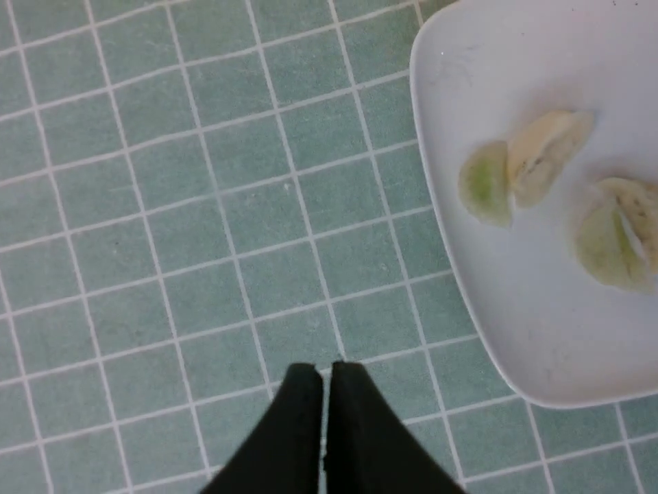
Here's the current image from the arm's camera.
Input: how far apart the spot at pixel x=445, y=408 and the spot at pixel x=266, y=59
I need it in centimetres. Roughly is fine. Number only.
Output: 23
Input: Q: distance between the spot at pixel x=53, y=431 and the spot at pixel x=167, y=165? I need it in centimetres. Roughly is fine. Number only.
Output: 17
Input: The spot at pixel x=225, y=472 and the spot at pixel x=401, y=260: distance? I need it in centimetres. Roughly is fine. Number only.
Output: 29
Input: Give the depth of the spot at pixel x=225, y=472 relative to the camera. I need it in centimetres. Roughly is fine. Number only.
Output: 8
Input: At what distance from the camera does the spot at pixel x=266, y=59 appear? I need it in centimetres. Roughly is fine. Number only.
Output: 37
Input: Need depth of the spot at pixel x=192, y=234 from the camera. I need it in centimetres. Roughly is fine. Number only.
Output: 37
